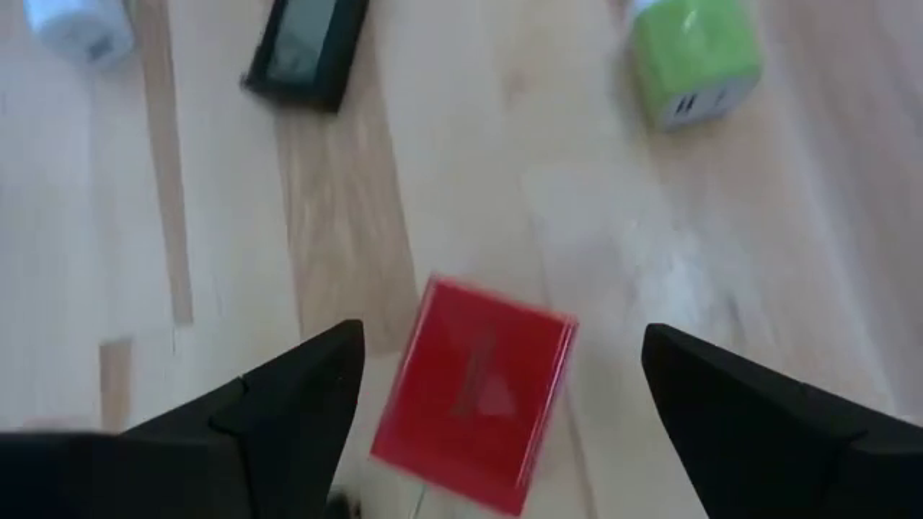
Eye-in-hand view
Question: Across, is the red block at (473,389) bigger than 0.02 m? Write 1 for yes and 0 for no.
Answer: 1

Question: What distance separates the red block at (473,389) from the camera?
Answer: Approximately 12.6 cm.

